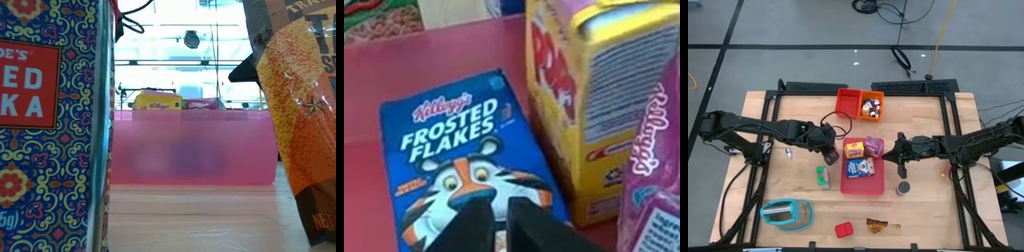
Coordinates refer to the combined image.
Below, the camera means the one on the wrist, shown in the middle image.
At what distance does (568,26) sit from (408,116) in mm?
114

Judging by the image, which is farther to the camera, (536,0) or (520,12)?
(520,12)

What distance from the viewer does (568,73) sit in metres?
0.197

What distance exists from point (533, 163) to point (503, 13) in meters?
0.101

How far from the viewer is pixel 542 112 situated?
0.803ft

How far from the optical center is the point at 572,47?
18.7 centimetres

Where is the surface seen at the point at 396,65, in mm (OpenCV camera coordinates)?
(-65, -33, 287)

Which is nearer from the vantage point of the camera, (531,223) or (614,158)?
(531,223)

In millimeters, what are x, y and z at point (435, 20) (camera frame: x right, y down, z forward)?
(-58, -79, 389)

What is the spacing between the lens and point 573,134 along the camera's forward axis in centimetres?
20.6

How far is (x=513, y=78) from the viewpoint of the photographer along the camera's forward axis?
292mm

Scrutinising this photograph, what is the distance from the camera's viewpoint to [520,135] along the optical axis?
25.3 cm

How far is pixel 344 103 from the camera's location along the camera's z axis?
0.297m

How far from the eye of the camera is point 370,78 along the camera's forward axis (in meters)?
0.291

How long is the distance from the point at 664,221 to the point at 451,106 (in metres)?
0.152

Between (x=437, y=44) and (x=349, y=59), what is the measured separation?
0.162 ft

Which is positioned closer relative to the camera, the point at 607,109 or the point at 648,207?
the point at 648,207
